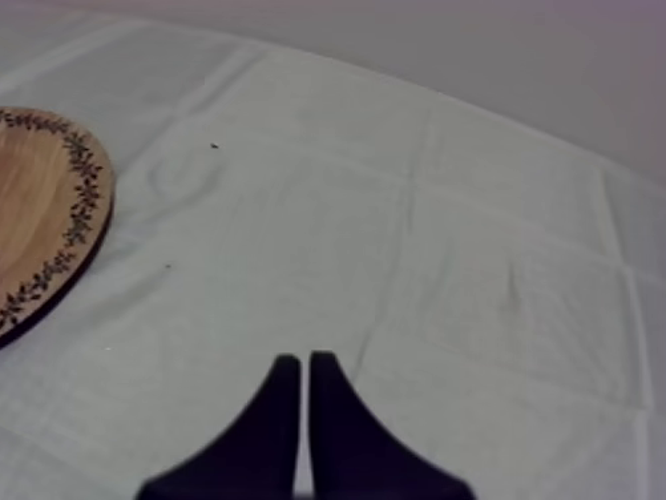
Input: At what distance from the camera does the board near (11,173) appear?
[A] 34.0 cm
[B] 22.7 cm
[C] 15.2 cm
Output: [A] 34.0 cm
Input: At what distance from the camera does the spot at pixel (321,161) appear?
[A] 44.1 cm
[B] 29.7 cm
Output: [A] 44.1 cm
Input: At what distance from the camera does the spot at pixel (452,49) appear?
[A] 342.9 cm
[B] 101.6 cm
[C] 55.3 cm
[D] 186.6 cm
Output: [C] 55.3 cm
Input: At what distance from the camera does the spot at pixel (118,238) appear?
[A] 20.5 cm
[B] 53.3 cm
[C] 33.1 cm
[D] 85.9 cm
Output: [C] 33.1 cm
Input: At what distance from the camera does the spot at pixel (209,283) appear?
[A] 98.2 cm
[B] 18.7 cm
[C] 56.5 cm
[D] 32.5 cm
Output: [D] 32.5 cm
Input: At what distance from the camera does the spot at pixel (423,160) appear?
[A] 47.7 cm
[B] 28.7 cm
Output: [A] 47.7 cm
